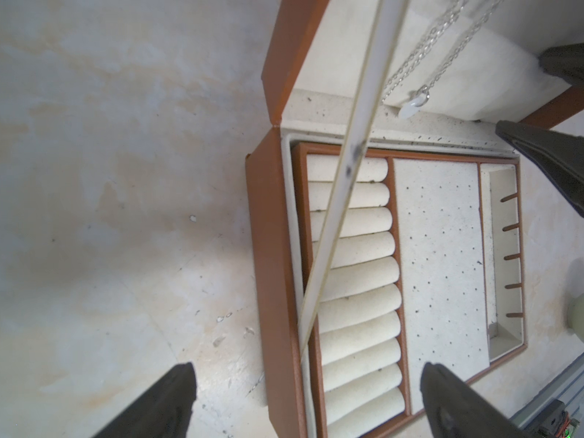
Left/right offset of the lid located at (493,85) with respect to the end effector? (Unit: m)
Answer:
Right by 0.12m
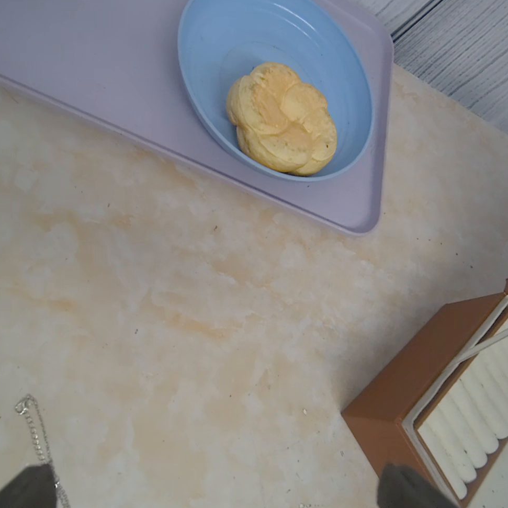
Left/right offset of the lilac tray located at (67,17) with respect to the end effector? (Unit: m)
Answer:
Left by 0.11m
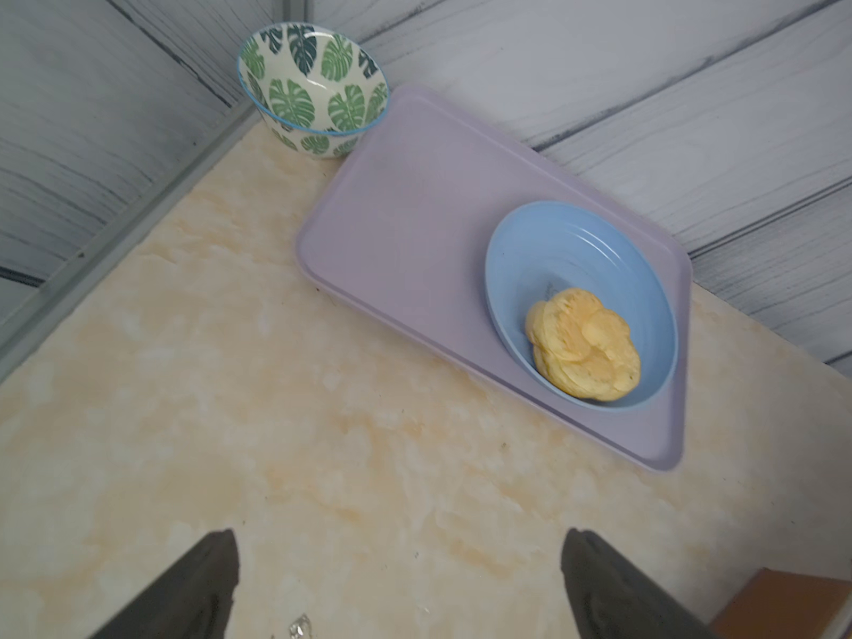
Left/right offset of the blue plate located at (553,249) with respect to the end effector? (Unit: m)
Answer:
Right by 0.16m
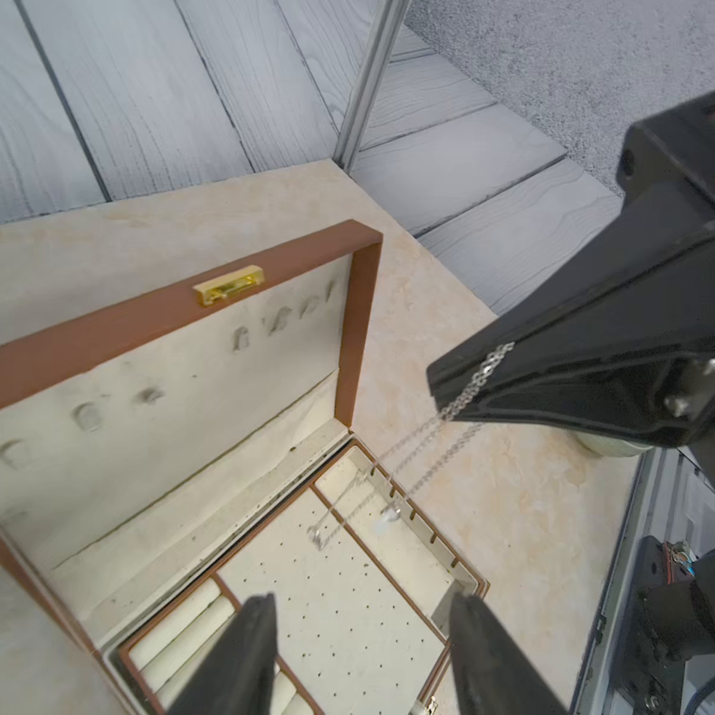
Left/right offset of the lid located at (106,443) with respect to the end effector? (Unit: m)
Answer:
Left by 0.11m
